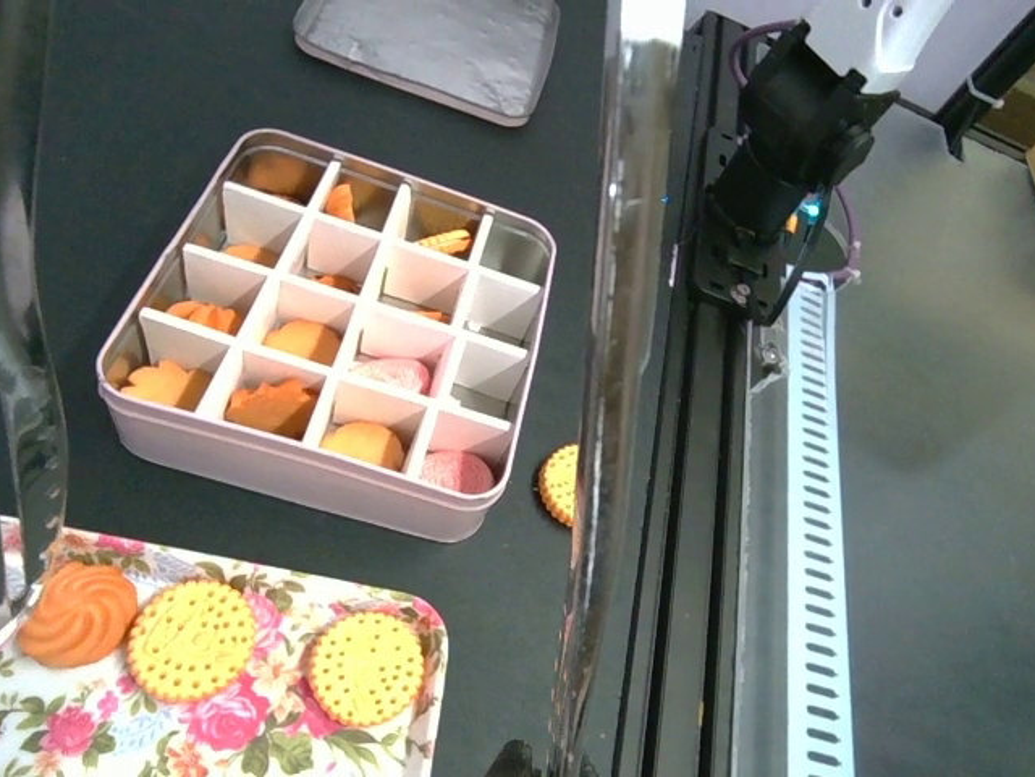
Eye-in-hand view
Operator: If this photo were printed on thin paper and viewed from the front, which side would the partly divided box at pixel (330,324) be on, left or right?
Robot: Left
Operator: Say the flower-patterned tray at pixel (36,721) is blown leftward. Does it drift toward the middle or the edge of the image?
Robot: The edge
Operator: Would the claim that the partly divided box at pixel (330,324) is smaller than the round golden cookie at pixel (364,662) be incorrect for the real objects?
Robot: Yes
Operator: If this photo were flipped horizontally, which side would the flower-patterned tray at pixel (36,721) be on, right or left?
Robot: Right
Operator: Would making a life-size cutout of the round golden cookie as large as the partly divided box at pixel (330,324) really is require scaling it up?
Robot: Yes
